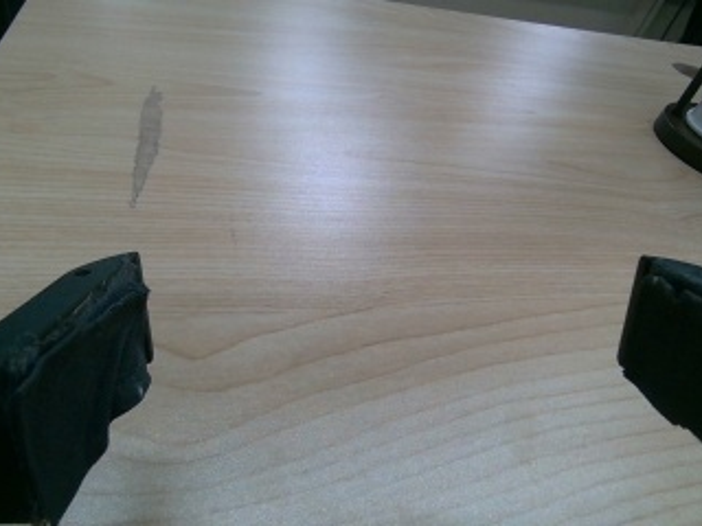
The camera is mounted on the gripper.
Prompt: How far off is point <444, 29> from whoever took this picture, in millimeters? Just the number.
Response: 392

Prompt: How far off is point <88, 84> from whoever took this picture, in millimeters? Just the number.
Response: 223

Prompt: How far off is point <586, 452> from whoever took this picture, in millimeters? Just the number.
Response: 138

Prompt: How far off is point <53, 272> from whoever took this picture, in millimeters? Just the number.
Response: 143

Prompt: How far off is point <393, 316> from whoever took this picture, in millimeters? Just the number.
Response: 159

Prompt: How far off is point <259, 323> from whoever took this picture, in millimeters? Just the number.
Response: 146

